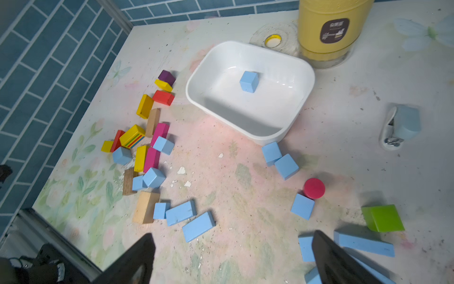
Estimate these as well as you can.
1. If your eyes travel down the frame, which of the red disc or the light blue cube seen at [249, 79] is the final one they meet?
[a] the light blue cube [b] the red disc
[b]
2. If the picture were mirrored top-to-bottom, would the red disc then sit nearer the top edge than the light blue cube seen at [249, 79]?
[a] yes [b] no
[a]
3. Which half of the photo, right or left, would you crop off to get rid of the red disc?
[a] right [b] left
[a]
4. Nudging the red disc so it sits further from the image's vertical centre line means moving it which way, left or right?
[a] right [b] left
[a]
